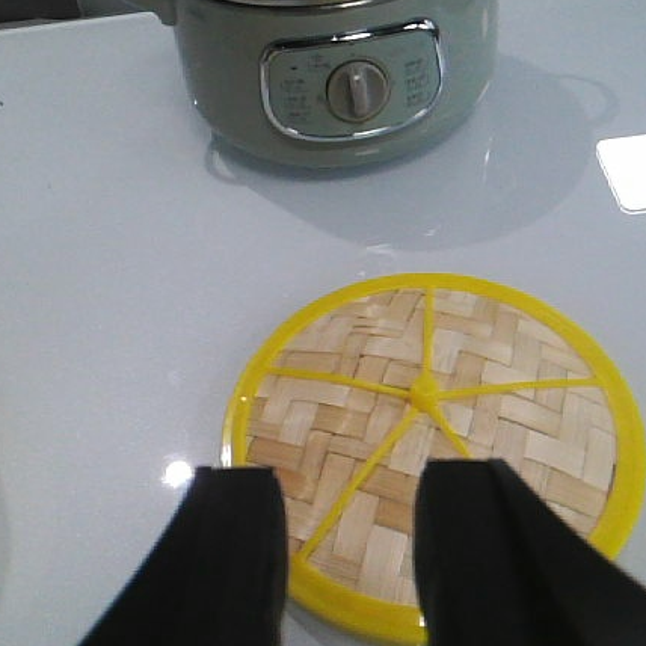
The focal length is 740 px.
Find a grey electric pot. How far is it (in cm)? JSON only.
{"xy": [314, 68], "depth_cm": 47.1}
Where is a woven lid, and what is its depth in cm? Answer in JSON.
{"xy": [400, 370], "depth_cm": 40.1}
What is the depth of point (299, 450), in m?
0.39
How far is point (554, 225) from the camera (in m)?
0.51
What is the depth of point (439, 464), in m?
0.11
